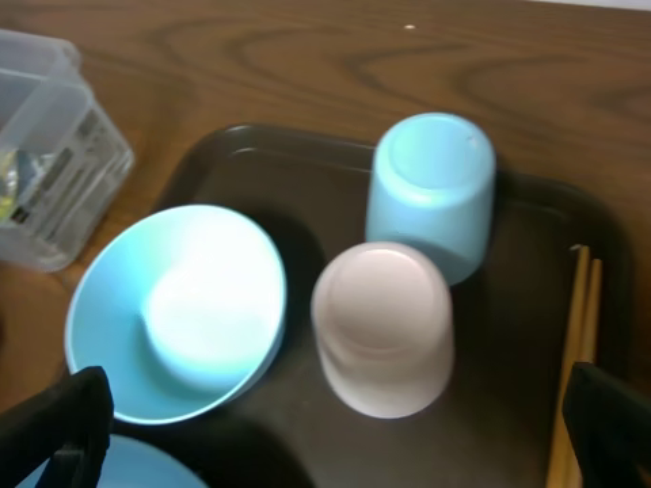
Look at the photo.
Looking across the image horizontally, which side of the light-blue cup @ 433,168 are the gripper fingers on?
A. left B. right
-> A.
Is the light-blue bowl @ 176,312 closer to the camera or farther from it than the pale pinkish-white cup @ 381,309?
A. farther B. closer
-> A.
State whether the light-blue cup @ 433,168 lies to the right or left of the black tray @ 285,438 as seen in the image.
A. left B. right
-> B.
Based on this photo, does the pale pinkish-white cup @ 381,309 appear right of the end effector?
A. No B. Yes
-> B.
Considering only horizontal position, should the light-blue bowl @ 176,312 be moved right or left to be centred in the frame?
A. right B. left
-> A.
